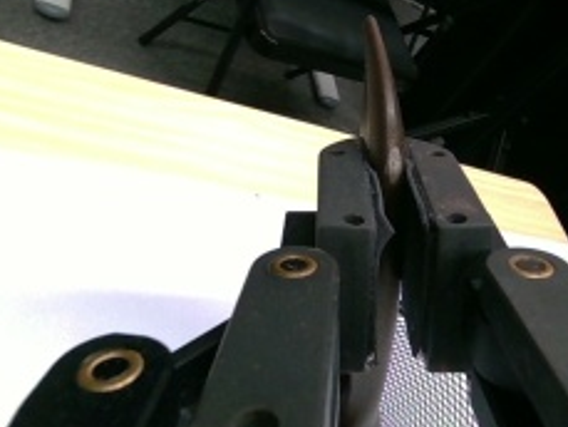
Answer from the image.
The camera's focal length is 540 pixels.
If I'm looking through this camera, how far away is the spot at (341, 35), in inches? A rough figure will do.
Around 39in.
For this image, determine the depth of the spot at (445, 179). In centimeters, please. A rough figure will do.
That's 10cm.
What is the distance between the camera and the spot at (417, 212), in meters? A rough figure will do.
Maybe 0.09m.
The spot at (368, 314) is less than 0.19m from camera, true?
Yep
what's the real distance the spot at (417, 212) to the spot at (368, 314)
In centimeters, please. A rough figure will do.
Roughly 2cm in a straight line.
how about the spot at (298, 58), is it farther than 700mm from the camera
Yep
